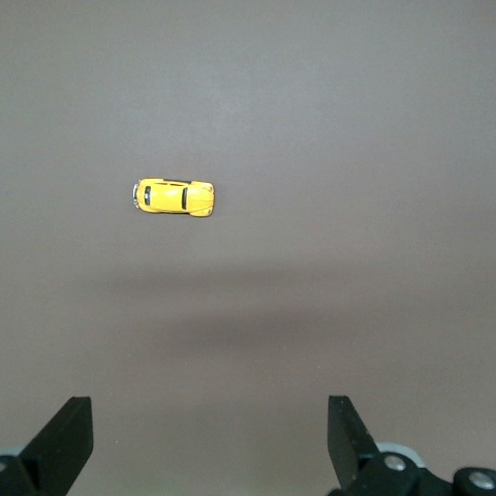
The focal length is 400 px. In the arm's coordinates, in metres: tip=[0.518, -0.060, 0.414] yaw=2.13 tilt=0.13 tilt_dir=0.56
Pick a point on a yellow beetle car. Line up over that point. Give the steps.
Yellow beetle car: pixel (154, 195)
Where the gripper would land: (229, 232)
Error right in the picture ≈ -0.101 m
Error up in the picture ≈ 0.056 m
Picture right, in the arm's axes = (cos(yaw), sin(yaw)) = (cos(2.13), sin(2.13)) = (-0.531, 0.848)
Picture up, in the arm's axes = (-sin(yaw), cos(yaw)) = (-0.848, -0.531)
Move = error right * picture right + error up * picture up = -0.101 * (-0.531, 0.848) + 0.056 * (-0.848, -0.531) = (0.006, -0.115) m
New position = tip + move = (0.518, -0.060) + (0.006, -0.115) = (0.524, -0.175) m
Length of the move = sqrt(0.006^2 + (-0.115)^2) = 0.115 m
Already lined up (within 0.02 m)? 0.115 >= 0.02, so no
